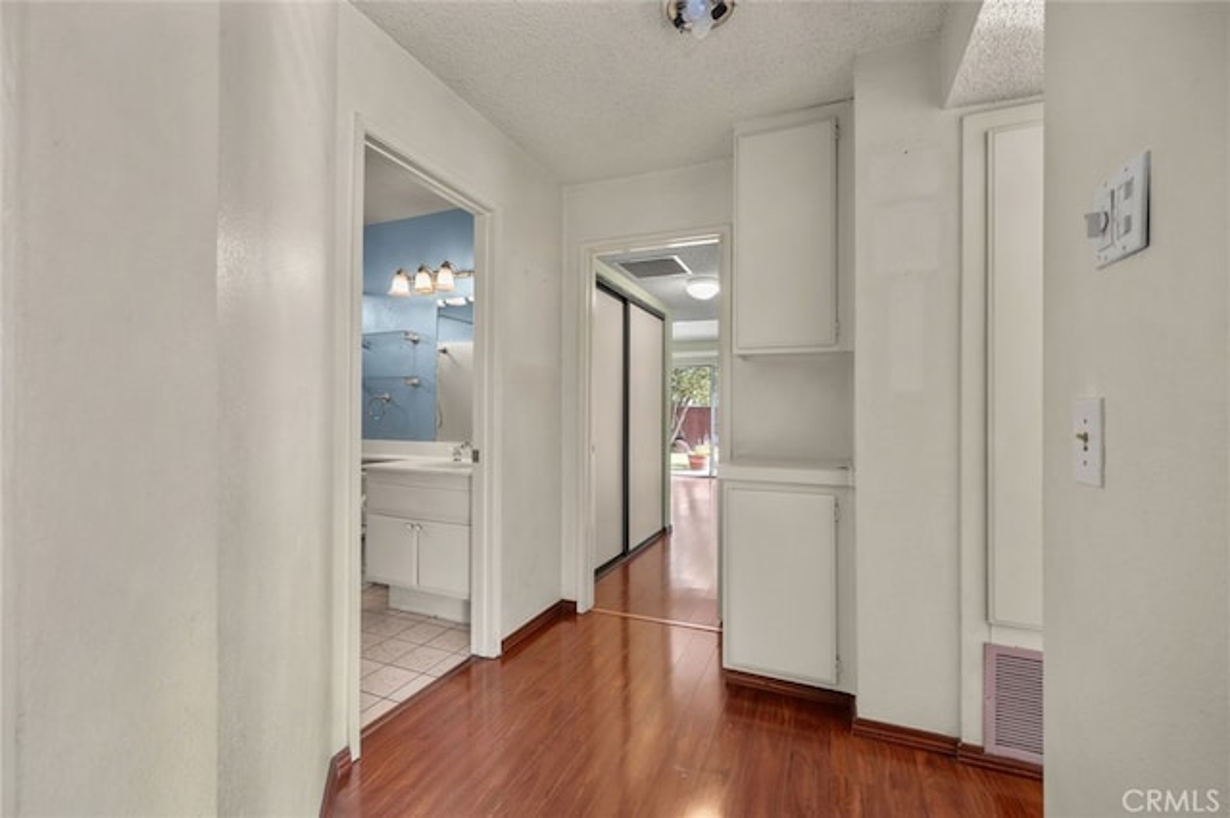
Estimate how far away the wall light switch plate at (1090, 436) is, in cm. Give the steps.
Opposite edges: (1088, 396), (1088, 485)
True size ≈ 12.8 cm
Apparent size = 485 - 396 = 89 px
Focal length ≈ 540 px
Depth = focal length · true size / apparent size = 540 · 12.8 / 89 = 77.7 cm
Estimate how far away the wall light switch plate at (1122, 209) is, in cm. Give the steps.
Opposite edges: (1147, 151), (1097, 267)
True size ≈ 15.8 cm
Apparent size = √((1147 - 1097)² + (267 - 151)²) = 126 px
Depth = focal length · true size / apparent size = 540 · 15.8 / 126 = 67.7 cm
